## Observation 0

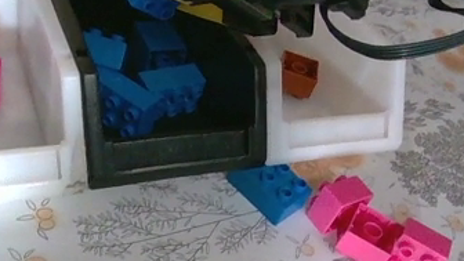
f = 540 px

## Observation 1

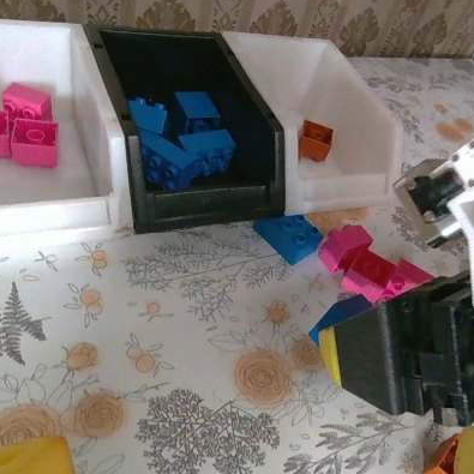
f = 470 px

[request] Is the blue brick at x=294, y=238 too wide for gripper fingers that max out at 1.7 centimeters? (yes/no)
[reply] Yes
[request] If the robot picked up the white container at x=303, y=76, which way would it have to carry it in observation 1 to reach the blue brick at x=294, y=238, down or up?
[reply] Down
